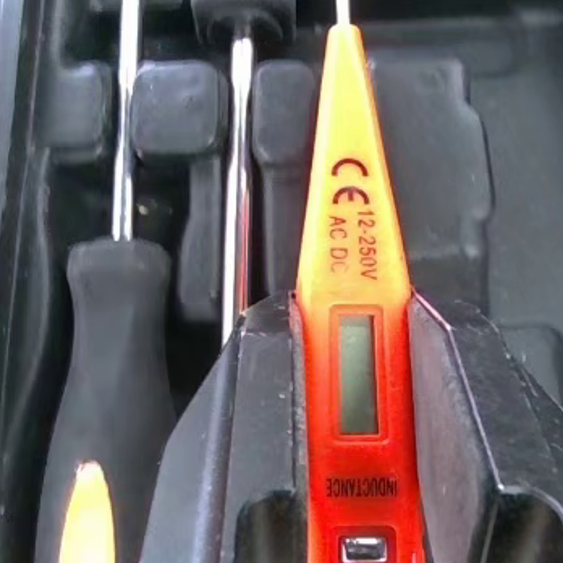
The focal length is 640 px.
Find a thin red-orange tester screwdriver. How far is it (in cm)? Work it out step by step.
Pixel: (338, 211)
Opposite edges: (295, 298), (411, 292)
Apparent size = sqrt((411 - 295)^2 + (298 - 292)^2) = 116 px
Physical size ≈ 1.7 cm
Depth = focal length * physical size / apparent size = 640 * 1.7 / 116 = 9.4 cm
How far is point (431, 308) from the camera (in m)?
0.09
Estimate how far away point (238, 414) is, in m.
0.07
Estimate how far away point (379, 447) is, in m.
0.09
